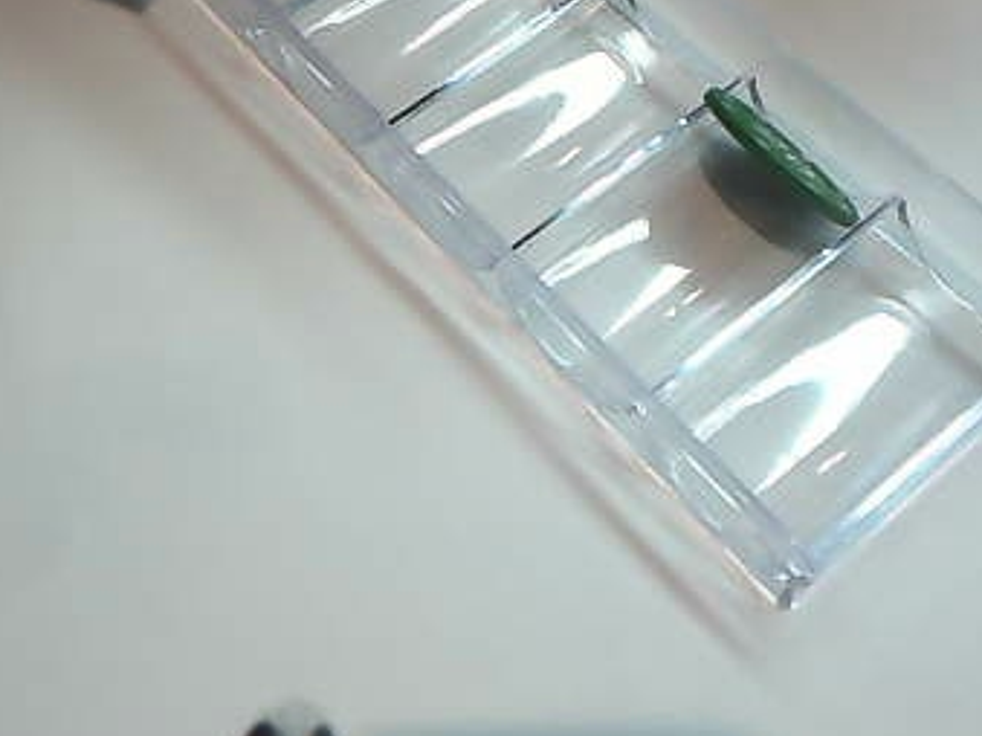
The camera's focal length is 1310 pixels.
Query: What side-to-side motion aligns the claw with the green chip? [inches]
Result: right: 2.9
Query: Along the approach axis only, how far from the fingertips to the green chip? [inches] Number only.
Result: 6.9
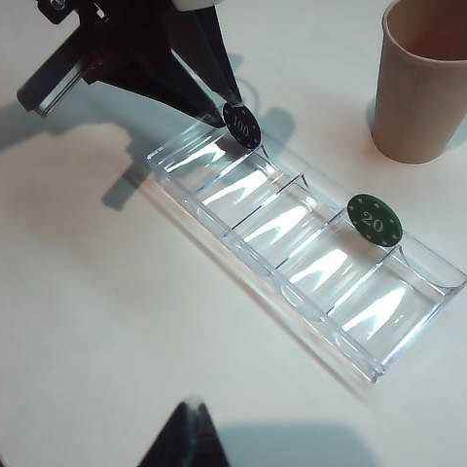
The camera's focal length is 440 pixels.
Query: What side-to-side motion aligns the claw with the green chip? [inches]
Result: right: 3.6
Query: Along the approach axis only, how far from the fingertips to the tray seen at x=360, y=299? [inches] Number only.
Result: 5.8
